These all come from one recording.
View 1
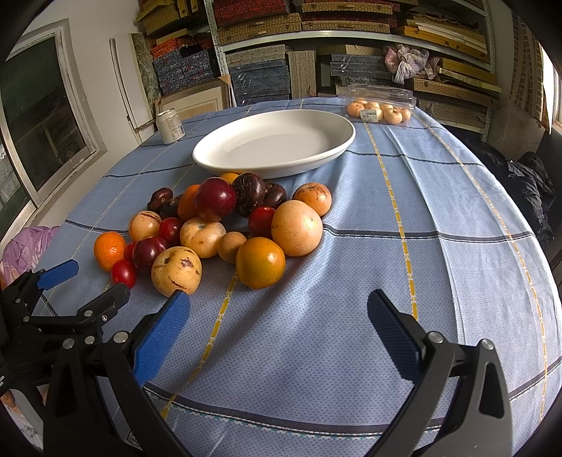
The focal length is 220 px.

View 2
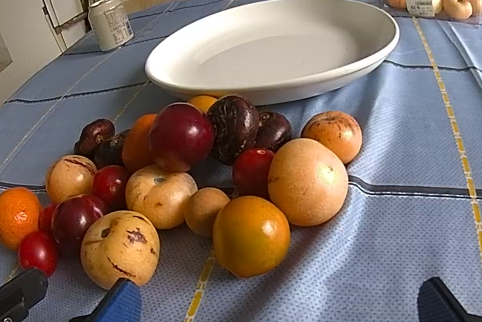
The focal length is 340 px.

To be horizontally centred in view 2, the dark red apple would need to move right.
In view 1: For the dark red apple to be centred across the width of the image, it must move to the right.
